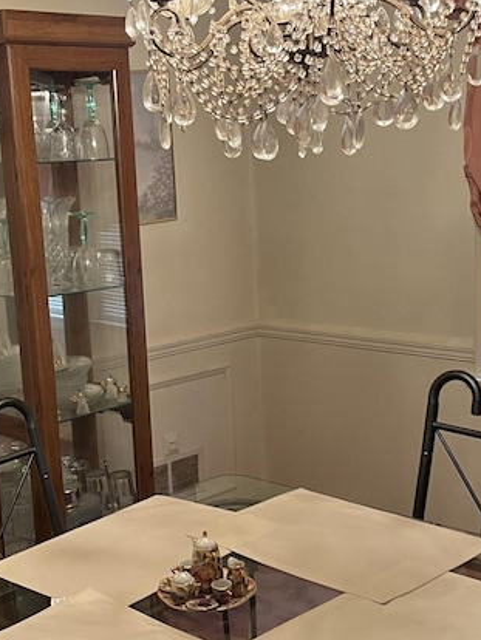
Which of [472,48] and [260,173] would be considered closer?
[472,48]

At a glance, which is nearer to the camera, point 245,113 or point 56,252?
point 245,113

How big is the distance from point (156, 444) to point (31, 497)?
85 cm

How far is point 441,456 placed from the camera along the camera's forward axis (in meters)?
3.44

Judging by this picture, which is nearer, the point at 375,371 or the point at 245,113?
the point at 245,113

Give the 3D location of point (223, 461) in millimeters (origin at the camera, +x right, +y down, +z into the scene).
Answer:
(-73, 598, 3931)

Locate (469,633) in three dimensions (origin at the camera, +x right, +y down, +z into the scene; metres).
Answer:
(0.38, 0.52, 1.56)

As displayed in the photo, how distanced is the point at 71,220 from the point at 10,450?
2.48 feet

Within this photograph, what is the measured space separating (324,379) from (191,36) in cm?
231

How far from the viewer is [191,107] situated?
5.62 ft

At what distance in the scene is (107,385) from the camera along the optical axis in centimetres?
298

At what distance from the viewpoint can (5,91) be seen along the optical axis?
8.60 ft

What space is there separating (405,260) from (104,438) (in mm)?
1294

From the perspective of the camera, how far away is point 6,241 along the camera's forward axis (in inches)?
108

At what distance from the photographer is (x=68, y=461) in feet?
9.50

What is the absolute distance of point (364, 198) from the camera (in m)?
3.56

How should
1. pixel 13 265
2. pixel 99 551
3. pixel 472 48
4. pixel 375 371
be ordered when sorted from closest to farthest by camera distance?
pixel 472 48 → pixel 99 551 → pixel 13 265 → pixel 375 371

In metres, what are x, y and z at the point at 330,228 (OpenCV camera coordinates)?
(0.35, -0.36, 3.70)

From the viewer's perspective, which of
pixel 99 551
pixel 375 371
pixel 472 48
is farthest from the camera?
pixel 375 371

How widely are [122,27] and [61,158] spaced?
43 centimetres

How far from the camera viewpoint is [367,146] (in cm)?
350

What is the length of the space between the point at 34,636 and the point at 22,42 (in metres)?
1.66

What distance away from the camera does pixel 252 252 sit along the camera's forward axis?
3979 mm
